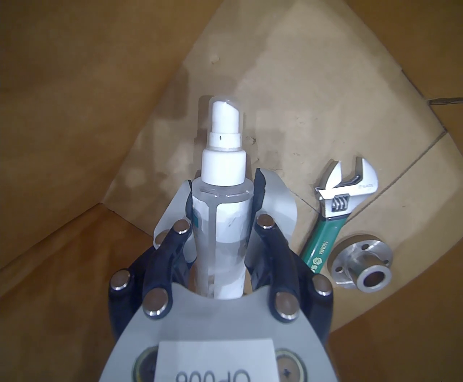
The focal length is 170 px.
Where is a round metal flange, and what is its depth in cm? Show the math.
Location: (362, 268)
Opposite edges: (355, 288), (367, 234)
Size in pixels = √((367 − 355)² + (288 − 234)²) = 55 px
Actual size ≈ 4.6 cm
Distance = focal length × actual size / size in pixels = 170 × 4.6 / 55 = 14.2 cm
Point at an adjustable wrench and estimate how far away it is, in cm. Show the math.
Location: (333, 216)
Opposite edges: (305, 244), (364, 158)
Size in pixels = √((364 − 305)² + (244 − 158)²) = 104 px
Actual size ≈ 8.2 cm
Distance = focal length × actual size / size in pixels = 170 × 8.2 / 104 = 13.4 cm
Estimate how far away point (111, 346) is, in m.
0.083
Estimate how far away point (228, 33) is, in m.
0.103
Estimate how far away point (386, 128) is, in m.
0.115
